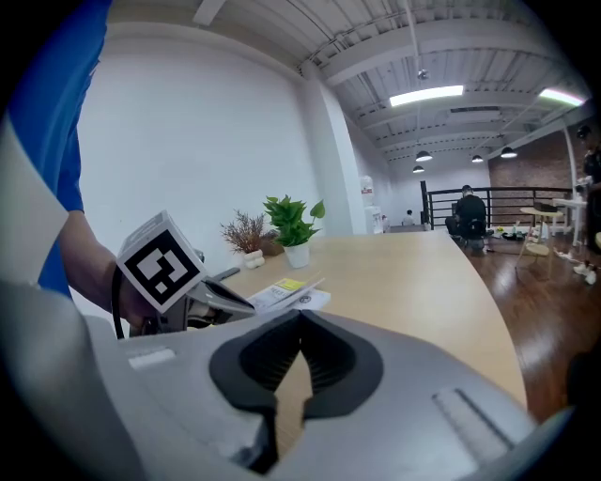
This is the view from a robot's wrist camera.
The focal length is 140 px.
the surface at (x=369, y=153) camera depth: 123.5 inches
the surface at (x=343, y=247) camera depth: 27.0 inches
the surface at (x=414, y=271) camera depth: 12.9 inches
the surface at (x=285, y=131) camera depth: 42.1 inches
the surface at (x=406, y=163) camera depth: 156.0 inches
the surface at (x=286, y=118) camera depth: 42.4 inches
